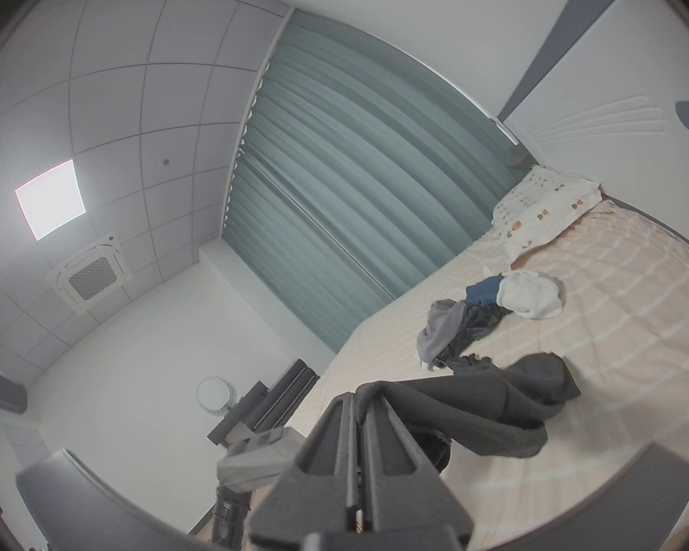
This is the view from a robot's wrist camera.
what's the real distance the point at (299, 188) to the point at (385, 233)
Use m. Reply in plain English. 1.0 m or so.
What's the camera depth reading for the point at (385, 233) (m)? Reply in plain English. It's about 1.9 m away.
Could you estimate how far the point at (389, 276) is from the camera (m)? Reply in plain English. The camera is 2.1 m from the point at (389, 276).
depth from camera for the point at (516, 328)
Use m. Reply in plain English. Looks like 0.5 m.
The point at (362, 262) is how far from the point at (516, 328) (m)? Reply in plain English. Approximately 1.8 m.
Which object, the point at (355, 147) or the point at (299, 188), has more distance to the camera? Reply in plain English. I'd go with the point at (299, 188).
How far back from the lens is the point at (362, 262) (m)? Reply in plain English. Looks like 2.2 m.
